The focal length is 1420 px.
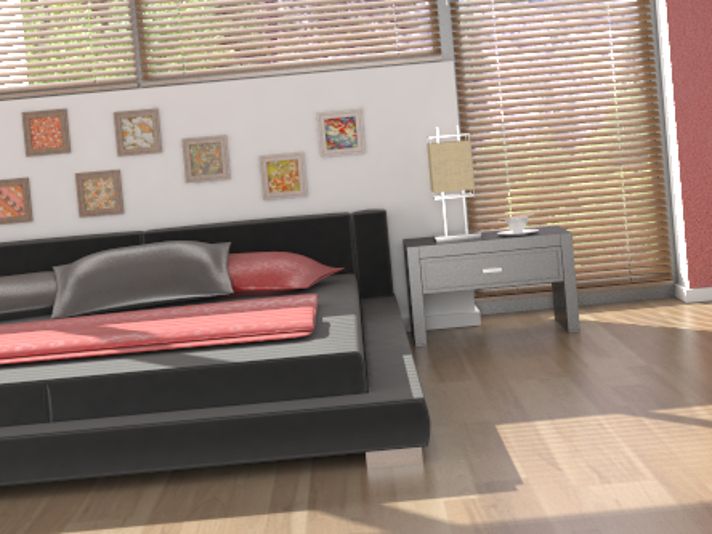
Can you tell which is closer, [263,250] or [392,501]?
[392,501]

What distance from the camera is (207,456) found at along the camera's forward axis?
4031 millimetres

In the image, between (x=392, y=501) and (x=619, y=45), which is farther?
(x=619, y=45)

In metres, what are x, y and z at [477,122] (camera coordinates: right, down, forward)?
(0.57, -0.68, 6.66)

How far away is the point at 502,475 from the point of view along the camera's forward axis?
3848 mm

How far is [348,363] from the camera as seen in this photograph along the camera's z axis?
164 inches

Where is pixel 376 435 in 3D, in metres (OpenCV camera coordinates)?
(0.06, 0.47, 4.03)

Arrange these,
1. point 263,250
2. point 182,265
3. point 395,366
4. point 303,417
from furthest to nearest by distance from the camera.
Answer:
point 263,250 → point 182,265 → point 395,366 → point 303,417

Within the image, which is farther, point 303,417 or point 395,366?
point 395,366

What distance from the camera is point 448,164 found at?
6100 mm

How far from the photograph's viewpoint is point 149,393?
164 inches

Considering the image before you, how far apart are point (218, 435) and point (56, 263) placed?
2456 millimetres

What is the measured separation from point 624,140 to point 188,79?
2.07 meters

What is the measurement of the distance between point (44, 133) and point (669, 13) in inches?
114

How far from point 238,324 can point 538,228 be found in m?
2.13

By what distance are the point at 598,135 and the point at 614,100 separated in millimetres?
186

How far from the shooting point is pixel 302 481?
13.0 ft

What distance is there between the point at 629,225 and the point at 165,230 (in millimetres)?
2182

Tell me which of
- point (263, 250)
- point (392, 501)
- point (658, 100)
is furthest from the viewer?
point (658, 100)

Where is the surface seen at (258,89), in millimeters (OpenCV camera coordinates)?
(-436, -800, 6357)

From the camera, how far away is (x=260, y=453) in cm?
403

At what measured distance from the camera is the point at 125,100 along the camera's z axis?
20.9 ft

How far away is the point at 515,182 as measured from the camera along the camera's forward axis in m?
6.75
